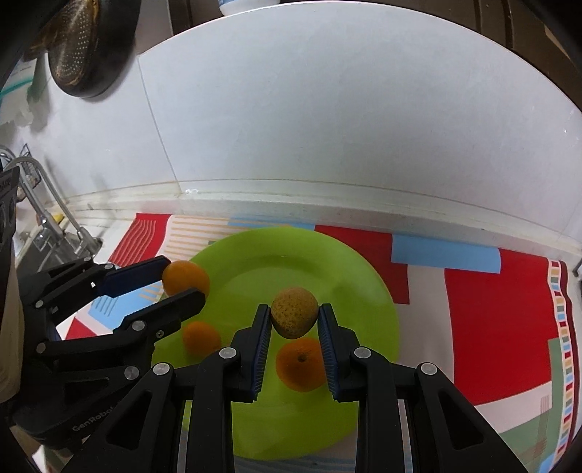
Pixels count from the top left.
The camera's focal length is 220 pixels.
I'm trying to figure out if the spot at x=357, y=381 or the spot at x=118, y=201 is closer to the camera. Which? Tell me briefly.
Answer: The spot at x=357, y=381 is the nearer one.
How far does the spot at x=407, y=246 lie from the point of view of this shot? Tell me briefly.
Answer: Roughly 8.7 inches from the viewpoint.
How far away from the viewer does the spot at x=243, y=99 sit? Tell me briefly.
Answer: 6.7 inches from the camera.
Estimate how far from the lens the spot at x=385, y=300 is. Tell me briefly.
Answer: I'd say 6.9 inches.
